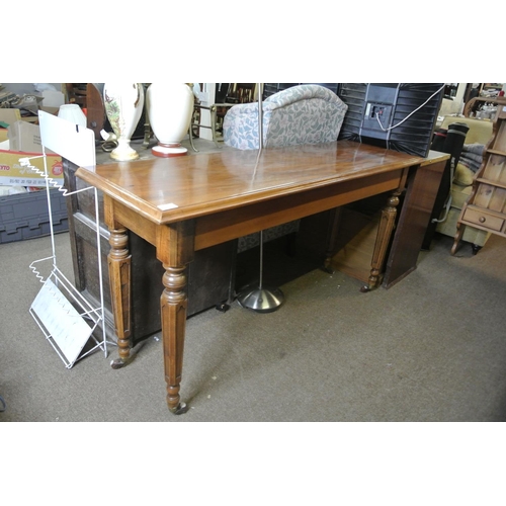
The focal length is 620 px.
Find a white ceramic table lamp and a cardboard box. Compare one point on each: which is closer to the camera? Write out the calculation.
White ceramic table lamp: pixel (123, 115), depth: about 242.1 cm
Cardboard box: pixel (25, 138), depth: about 361.5 cm
Compare the depths: 242.1 < 361.5
Closer to the camera: white ceramic table lamp
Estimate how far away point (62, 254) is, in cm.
347.5
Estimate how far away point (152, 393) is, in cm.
249.2
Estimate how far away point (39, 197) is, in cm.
355.0
